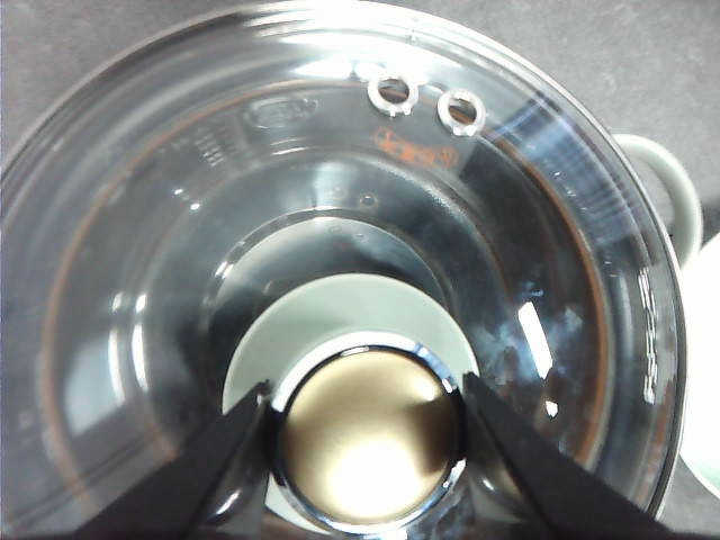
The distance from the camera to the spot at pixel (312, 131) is 19.7 centimeters.
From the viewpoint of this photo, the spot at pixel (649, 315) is 18.8 centimeters away.
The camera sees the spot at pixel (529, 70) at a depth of 18.0 centimeters.
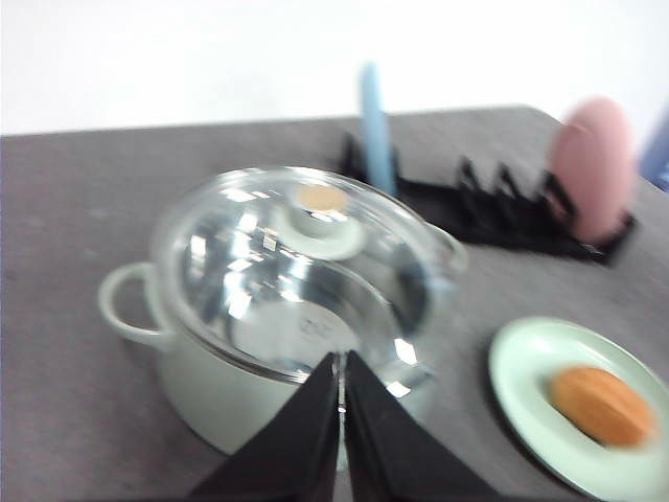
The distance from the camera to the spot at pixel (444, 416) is 46.0 centimeters.
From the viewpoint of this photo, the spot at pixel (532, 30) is 103.7 centimeters away.
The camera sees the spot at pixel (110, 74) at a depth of 68.7 centimeters.
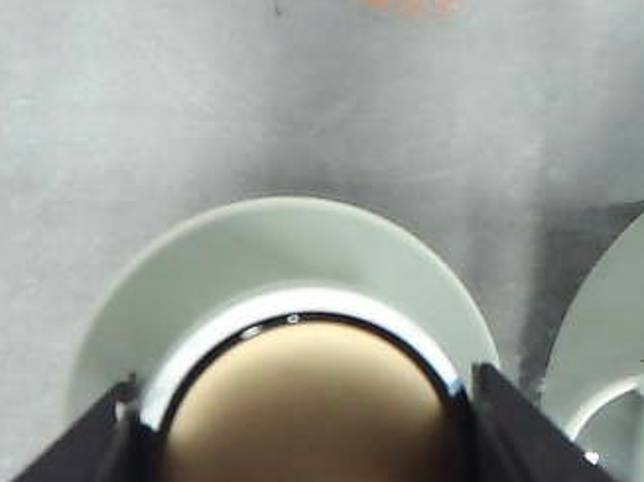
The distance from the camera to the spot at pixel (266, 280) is 11.7 centimeters.
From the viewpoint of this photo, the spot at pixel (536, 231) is 39.9 centimeters away.
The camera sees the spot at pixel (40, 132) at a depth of 38.2 centimeters.
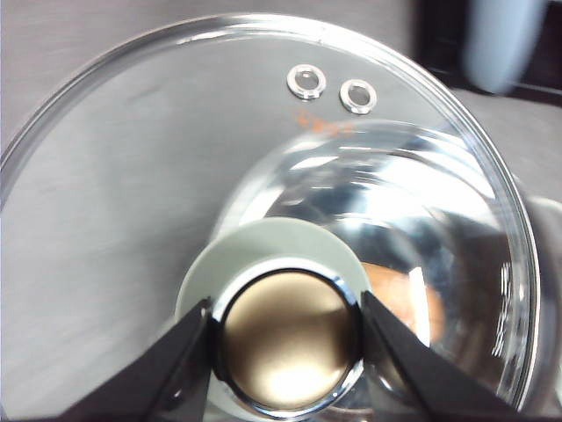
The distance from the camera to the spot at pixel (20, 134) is 22.1 centimeters.
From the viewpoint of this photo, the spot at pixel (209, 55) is 41.3 centimeters away.
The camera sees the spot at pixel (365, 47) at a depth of 19.7 centimeters.
